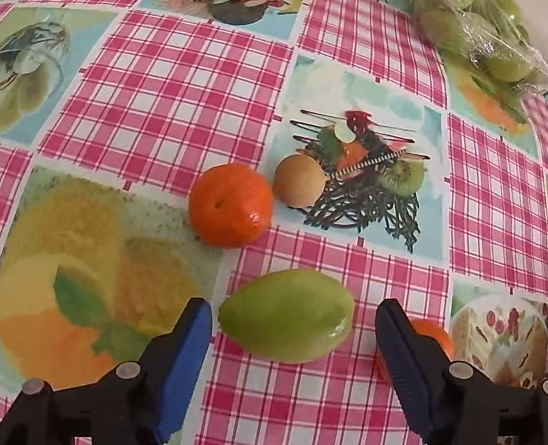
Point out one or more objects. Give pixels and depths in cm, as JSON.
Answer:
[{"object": "round tan-brown fruit", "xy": [299, 182], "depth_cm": 15.8}, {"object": "oblong green mango-shaped fruit", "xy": [287, 323], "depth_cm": 12.2}, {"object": "small orange mandarin", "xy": [229, 205], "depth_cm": 13.6}]

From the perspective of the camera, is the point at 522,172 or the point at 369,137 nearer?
the point at 369,137

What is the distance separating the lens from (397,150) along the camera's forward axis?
201mm

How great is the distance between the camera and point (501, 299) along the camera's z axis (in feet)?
0.605

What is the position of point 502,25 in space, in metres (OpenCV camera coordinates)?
(0.212, -0.186, 0.223)

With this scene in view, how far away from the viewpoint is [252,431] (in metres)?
0.133

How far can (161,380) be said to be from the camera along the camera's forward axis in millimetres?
69

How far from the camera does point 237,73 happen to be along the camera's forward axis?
0.192m

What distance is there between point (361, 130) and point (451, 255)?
96 mm

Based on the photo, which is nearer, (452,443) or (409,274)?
(452,443)

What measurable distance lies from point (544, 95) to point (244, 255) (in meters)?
0.418

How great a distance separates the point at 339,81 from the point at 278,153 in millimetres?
74

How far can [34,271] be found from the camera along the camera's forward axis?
133mm

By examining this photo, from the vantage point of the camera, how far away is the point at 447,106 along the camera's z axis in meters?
0.226

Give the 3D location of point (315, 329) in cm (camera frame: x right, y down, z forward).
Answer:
(1.6, 4.1, 12.3)

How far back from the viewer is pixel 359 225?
17.8 cm

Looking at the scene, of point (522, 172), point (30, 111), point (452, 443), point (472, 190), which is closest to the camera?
point (452, 443)

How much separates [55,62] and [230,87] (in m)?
0.122
